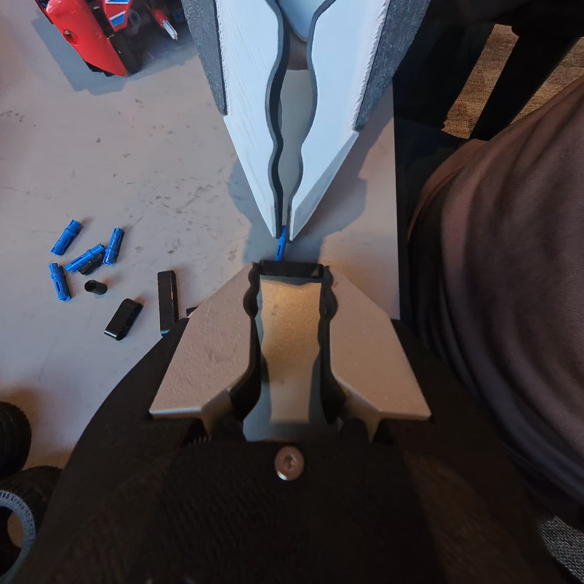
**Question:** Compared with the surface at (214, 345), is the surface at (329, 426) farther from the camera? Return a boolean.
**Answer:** True

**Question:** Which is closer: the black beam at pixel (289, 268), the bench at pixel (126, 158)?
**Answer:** Going with the black beam.

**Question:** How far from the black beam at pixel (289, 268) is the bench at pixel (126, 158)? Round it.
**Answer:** Straight line: 6in.

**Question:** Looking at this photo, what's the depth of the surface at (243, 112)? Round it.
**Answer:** Roughly 4in from the viewpoint.

